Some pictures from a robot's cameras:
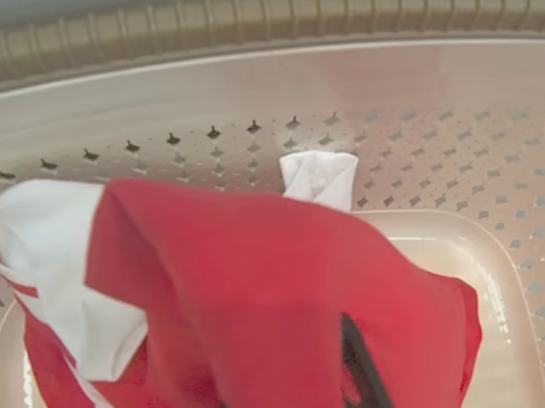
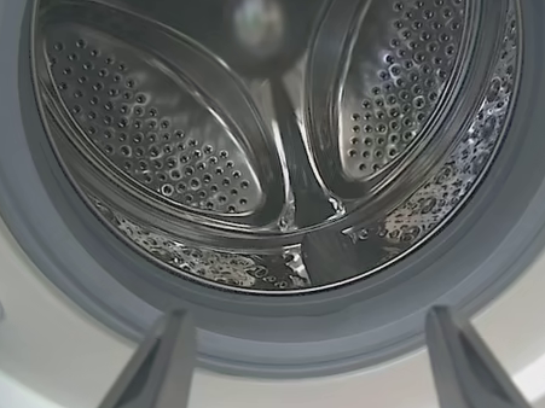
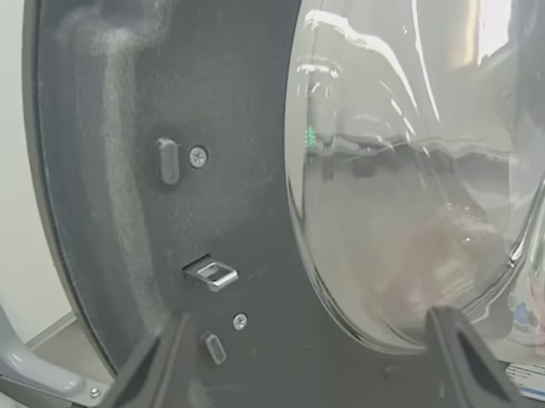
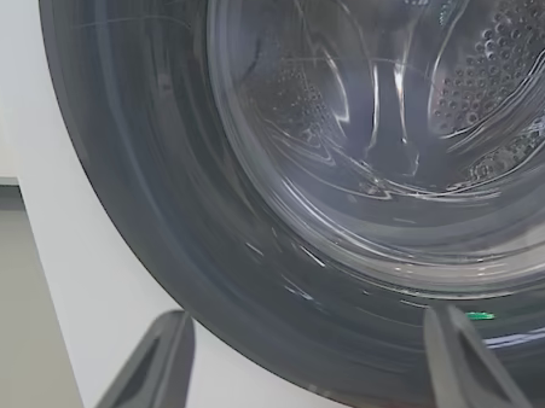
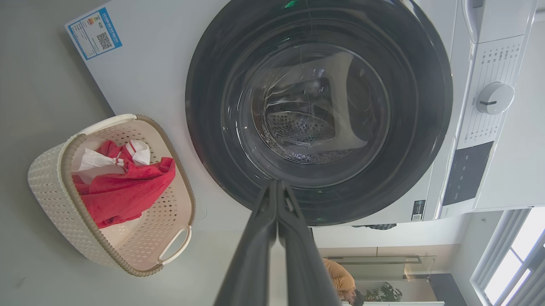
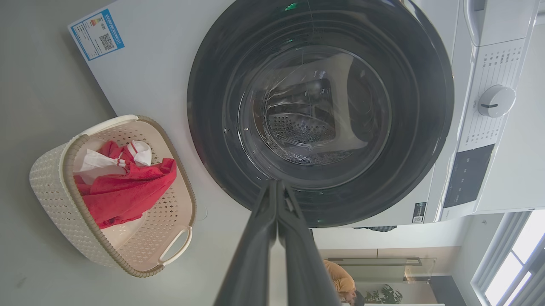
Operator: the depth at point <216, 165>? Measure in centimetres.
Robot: 36.4 cm
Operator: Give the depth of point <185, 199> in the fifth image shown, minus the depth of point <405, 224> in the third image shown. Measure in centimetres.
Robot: 16.4 cm
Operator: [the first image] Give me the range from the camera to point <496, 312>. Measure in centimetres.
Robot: 21.8 cm
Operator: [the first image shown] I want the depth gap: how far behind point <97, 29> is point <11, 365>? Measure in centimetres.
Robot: 8.4 cm
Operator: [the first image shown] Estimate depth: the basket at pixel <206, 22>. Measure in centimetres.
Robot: 12.0 cm
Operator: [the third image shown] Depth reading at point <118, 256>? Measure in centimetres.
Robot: 19.1 cm
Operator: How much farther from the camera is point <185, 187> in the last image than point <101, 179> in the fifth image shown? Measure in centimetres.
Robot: 8.8 cm
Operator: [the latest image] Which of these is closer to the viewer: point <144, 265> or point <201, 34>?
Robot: Point <201, 34>
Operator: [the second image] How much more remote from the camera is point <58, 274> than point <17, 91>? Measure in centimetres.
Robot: 4.0 cm
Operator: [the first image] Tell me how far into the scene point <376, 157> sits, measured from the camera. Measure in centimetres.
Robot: 18.0 cm
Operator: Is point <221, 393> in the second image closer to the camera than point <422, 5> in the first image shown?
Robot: No
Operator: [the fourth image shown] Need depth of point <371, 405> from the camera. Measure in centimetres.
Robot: 39.2 cm
